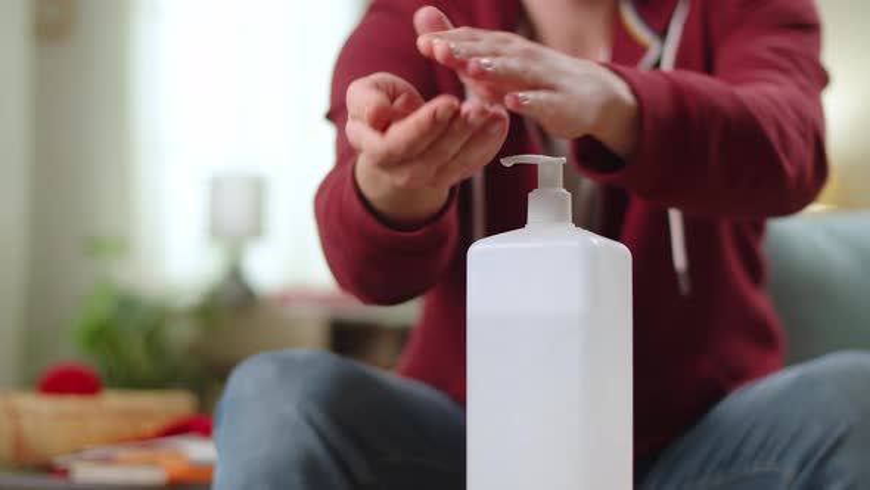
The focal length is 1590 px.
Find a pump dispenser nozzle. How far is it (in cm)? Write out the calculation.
Position in the image: (547, 189)
Edge pixels: (533, 155), (558, 222)
Size in the image = sqrt((558 - 533)^2 + (222 - 155)^2) = 72 px
Real size ≈ 4.0 cm
Depth = focal length * real size / size in the image = 1590 * 4.0 / 72 = 88.3 cm
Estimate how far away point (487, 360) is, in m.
0.868
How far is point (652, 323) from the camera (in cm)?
122.1
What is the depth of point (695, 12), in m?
1.180
